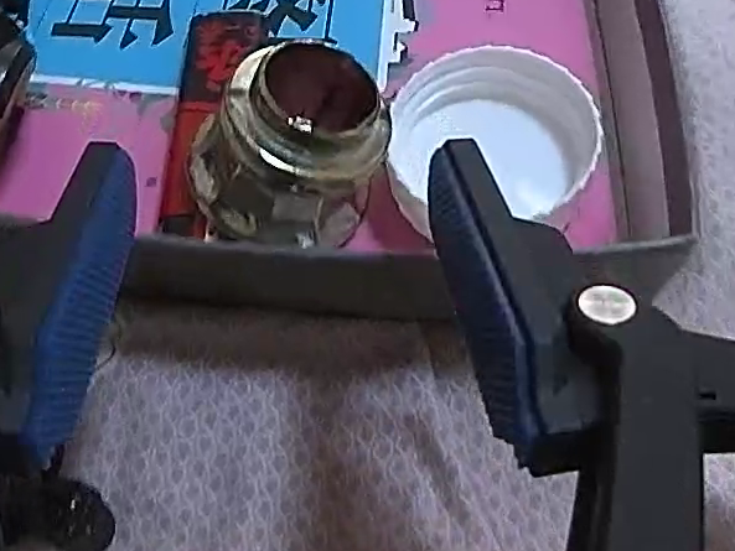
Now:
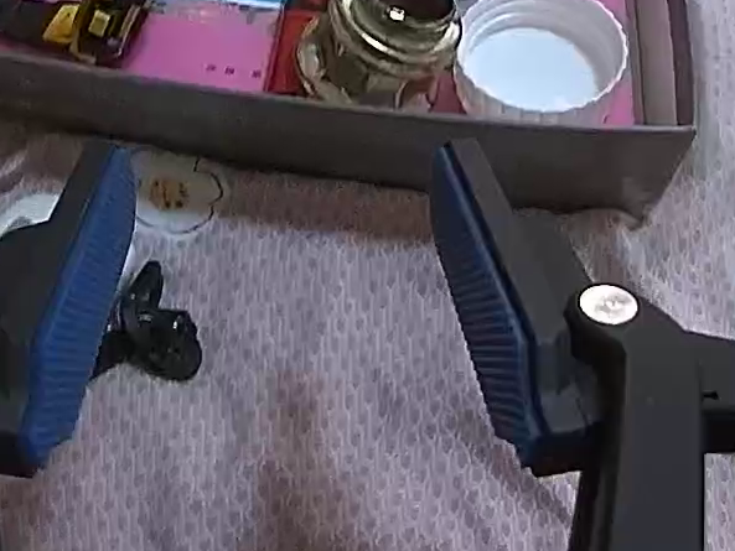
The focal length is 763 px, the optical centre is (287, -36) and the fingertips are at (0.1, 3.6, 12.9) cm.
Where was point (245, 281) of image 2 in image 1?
[156, 437]
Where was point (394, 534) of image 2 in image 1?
out of view
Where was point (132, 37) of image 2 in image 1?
[3, 147]
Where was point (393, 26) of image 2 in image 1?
[298, 138]
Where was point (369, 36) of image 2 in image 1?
[269, 152]
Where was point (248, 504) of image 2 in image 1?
out of view
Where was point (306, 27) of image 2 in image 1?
[201, 128]
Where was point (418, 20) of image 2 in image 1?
[329, 129]
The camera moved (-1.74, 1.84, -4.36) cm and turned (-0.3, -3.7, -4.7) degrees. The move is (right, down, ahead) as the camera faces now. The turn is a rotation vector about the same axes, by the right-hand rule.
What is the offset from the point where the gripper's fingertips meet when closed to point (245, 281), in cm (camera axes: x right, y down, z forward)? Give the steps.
Same point in image 1: (156, 437)
Lens distortion: too large to triangulate
Depth ≈ 19.3 cm
Right of the camera ≈ -1.1 cm
Down from the camera ≈ 8.6 cm
Offset = (right, down, depth) - fingertips = (-1.1, 8.6, 19.3) - (0.1, 3.6, 12.9) = (-1.2, 5.0, 6.4) cm
Is that point where the fingertips would close? no
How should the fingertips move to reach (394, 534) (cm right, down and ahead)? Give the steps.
Same point in image 1: out of view, so can't triangulate
Depth ≈ 13.2 cm
Right of the camera ≈ 2.4 cm
Down from the camera ≈ 12.5 cm
Offset = (right, down, depth) - fingertips = (2.4, 12.5, 13.2) - (0.1, 3.6, 12.9) = (2.3, 8.9, 0.3) cm
Is that point where the fingertips would close? no
